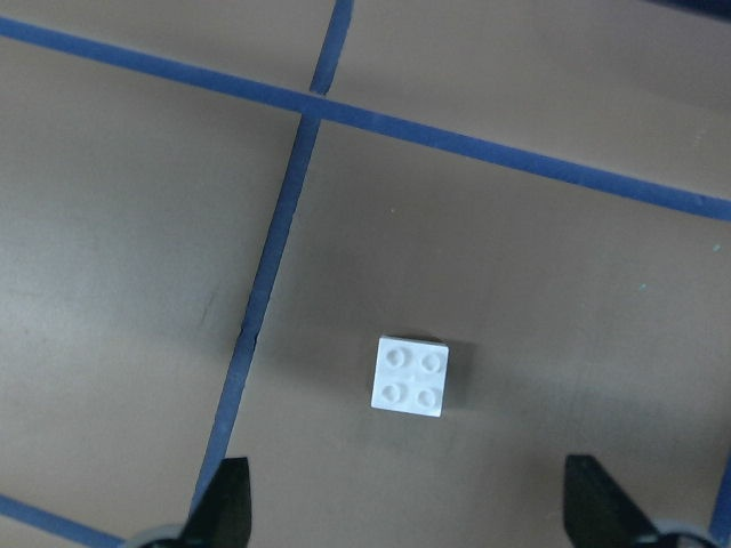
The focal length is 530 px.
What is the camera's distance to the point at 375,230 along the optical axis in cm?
26.4

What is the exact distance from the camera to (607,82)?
258mm

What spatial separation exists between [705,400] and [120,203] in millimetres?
303

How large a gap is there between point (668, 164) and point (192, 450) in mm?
272

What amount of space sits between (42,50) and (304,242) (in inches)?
6.91

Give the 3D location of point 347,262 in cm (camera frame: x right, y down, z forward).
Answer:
(-1.0, -0.7, 26.4)

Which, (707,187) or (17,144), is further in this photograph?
(17,144)

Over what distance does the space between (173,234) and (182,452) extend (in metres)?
0.110

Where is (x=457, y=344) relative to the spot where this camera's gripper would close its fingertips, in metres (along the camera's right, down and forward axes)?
(0.031, -0.024, 0.098)

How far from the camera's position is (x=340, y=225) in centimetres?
26.5

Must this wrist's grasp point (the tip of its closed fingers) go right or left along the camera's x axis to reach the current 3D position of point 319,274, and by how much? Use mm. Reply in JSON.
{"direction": "left", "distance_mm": 37}

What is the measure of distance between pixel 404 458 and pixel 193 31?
24.3 centimetres

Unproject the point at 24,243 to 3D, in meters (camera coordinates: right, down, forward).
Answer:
(-0.180, -0.017, 0.277)

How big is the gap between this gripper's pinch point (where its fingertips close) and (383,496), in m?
0.109

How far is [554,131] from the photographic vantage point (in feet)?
0.848

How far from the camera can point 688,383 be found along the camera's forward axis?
0.816 ft

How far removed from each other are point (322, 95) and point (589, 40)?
0.134 m

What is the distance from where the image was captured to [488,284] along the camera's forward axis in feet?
0.847

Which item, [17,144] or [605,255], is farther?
[17,144]

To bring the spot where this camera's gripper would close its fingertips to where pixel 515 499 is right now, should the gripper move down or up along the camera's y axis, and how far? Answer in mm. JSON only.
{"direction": "down", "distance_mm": 49}

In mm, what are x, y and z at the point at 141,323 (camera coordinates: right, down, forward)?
(-116, 24, 270)

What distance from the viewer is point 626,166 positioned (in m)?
0.255

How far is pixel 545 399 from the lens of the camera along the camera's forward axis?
0.254m

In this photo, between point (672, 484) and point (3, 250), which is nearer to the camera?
point (672, 484)

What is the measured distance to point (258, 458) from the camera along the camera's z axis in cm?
26.3
